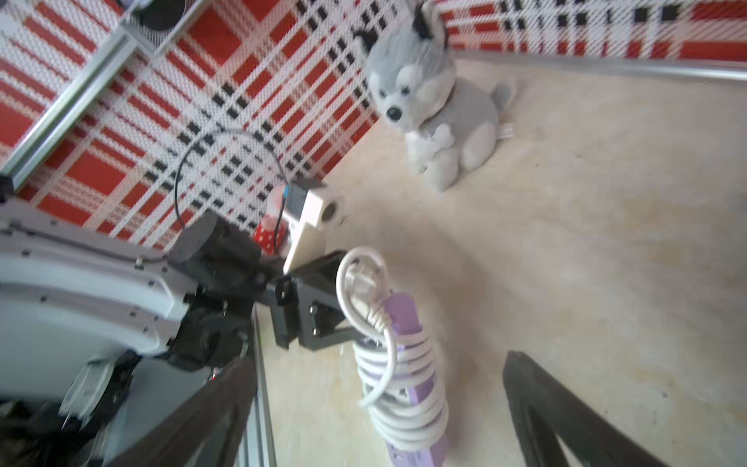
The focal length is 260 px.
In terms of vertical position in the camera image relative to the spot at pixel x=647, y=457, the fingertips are further up.
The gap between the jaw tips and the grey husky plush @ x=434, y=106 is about 321 millimeters.
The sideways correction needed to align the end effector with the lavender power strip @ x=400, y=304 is 20 millimeters to the right.
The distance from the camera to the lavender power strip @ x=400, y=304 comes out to 228 millimeters.
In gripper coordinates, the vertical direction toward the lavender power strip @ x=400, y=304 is down.
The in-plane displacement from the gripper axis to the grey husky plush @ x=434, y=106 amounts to 72 millimeters to the right and 70 millimeters up.
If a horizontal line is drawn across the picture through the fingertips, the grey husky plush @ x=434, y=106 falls above it.
